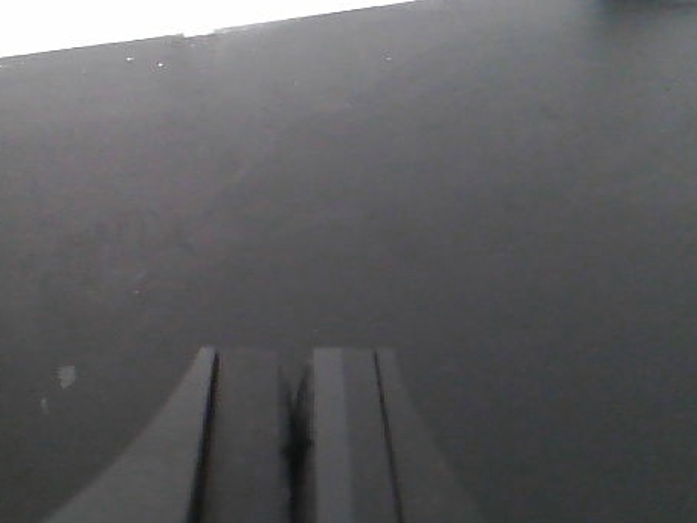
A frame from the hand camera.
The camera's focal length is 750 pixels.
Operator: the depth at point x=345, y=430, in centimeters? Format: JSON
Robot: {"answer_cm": 9.7}
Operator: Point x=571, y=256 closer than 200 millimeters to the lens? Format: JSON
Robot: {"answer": false}
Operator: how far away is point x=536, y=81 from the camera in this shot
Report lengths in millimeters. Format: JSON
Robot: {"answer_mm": 590}
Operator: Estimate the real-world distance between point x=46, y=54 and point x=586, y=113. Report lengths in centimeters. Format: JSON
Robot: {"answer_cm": 54.9}
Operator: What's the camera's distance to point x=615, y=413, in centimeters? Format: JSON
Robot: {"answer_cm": 30.4}
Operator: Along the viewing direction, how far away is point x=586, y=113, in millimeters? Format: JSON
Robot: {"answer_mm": 533}
